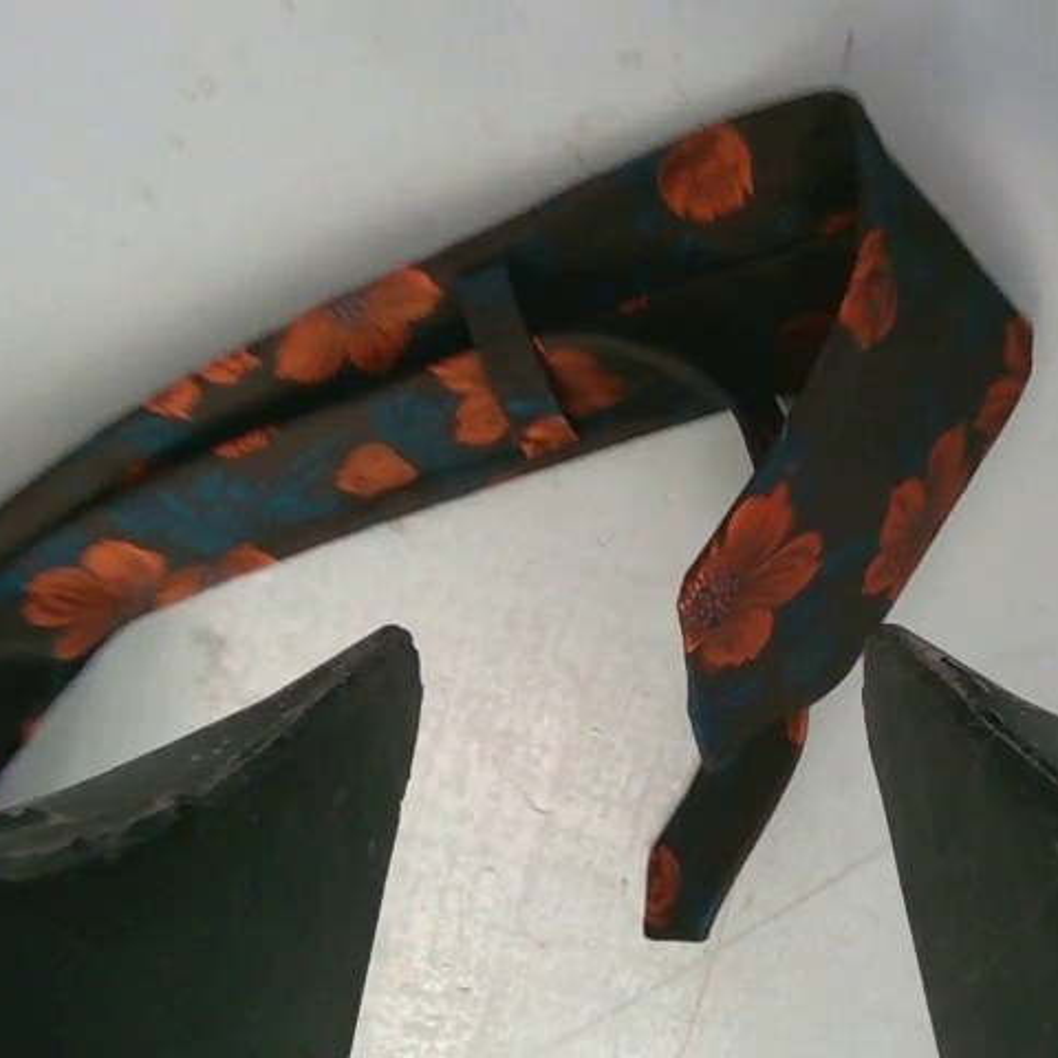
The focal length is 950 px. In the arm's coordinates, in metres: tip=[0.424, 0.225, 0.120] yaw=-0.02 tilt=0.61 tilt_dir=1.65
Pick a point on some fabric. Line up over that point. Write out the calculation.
Fabric: pixel (746, 274)
Going straight down, the gripper lands at: (670, 483)
Gap right in the picture ≈ 0.019 m
Gap up in the picture ≈ 0.054 m
Picture right, in the arm's axes = (cos(yaw), sin(yaw)) = (cos(-0.02), sin(-0.02)) = (1.000, -0.020)
Picture up, in the arm's axes = (-sin(yaw), cos(yaw)) = (0.020, 1.000)
Move = gap right * picture right + gap up * picture up = 0.019 * (1.000, -0.020) + 0.054 * (0.020, 1.000) = (0.020, 0.054) m
Target = tip + move = (0.424, 0.225) + (0.020, 0.054) = (0.444, 0.279) m
Length of the move = sqrt(0.020^2 + 0.054^2) = 0.058 m
Lined up to begin with (within 0.02 m)? 0.058 >= 0.02, so no
